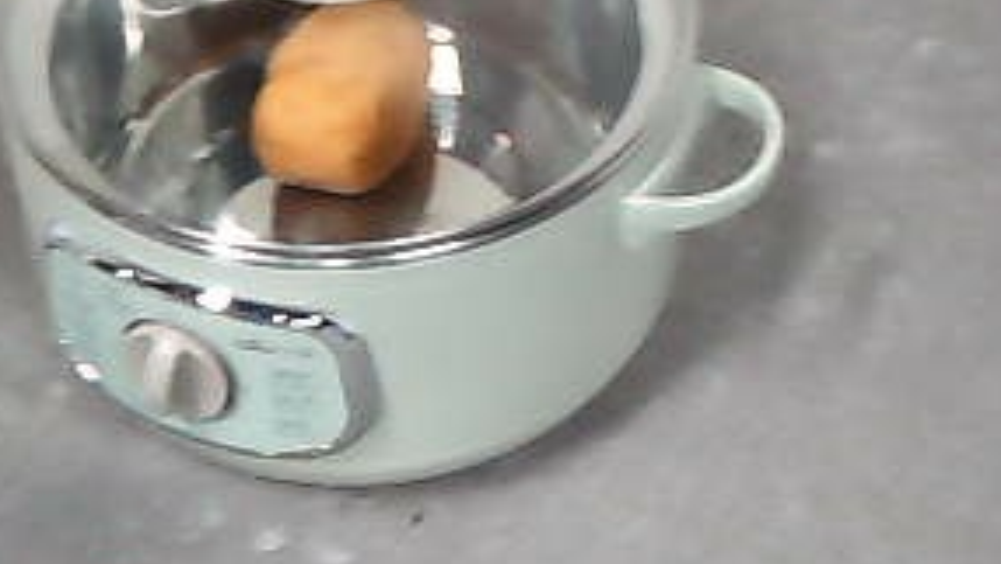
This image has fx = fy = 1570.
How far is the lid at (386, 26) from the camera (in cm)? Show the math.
Physical size ≈ 23.7 cm
Endpoints: (1, 26), (691, 26)
Size in the image = 691 − 1 = 690 px
Depth = focal length × physical size / size in the image = 1570 × 23.7 / 690 = 53.9 cm
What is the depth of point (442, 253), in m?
0.47
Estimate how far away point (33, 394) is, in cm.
60.5
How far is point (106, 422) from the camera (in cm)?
59.7
